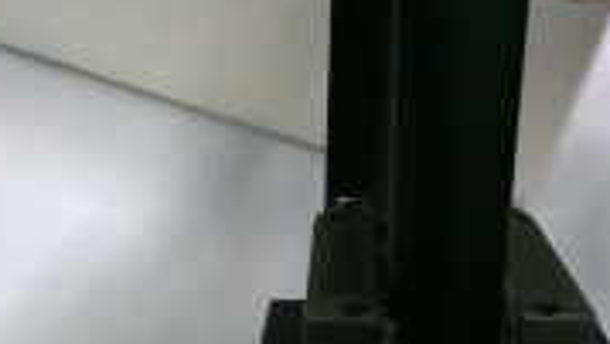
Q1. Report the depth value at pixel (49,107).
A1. Approximately 0.32 meters

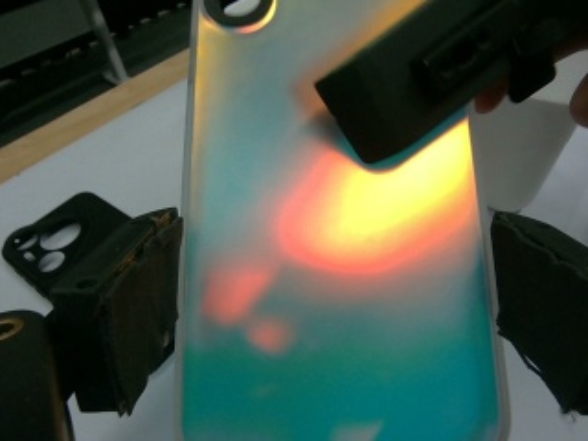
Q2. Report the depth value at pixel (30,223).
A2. Approximately 0.31 meters

